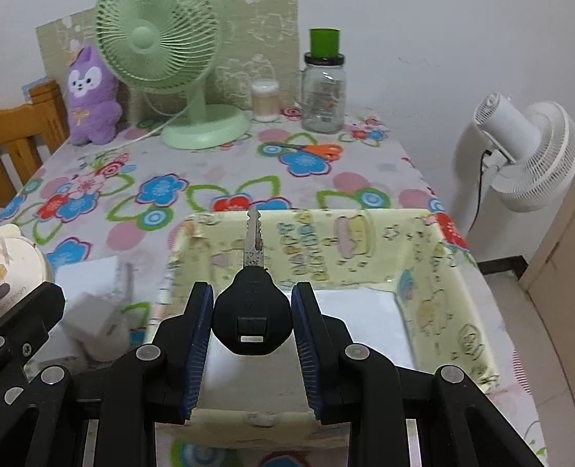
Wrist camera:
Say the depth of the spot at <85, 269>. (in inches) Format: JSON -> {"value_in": 11.1}
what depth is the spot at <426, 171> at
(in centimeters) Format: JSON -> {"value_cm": 81.6}
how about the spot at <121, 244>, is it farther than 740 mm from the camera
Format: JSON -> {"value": false}
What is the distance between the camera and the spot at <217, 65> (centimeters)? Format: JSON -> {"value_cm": 59.5}
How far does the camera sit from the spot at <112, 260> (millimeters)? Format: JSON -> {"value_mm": 293}
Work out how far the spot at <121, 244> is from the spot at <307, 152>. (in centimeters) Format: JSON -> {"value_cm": 32.0}
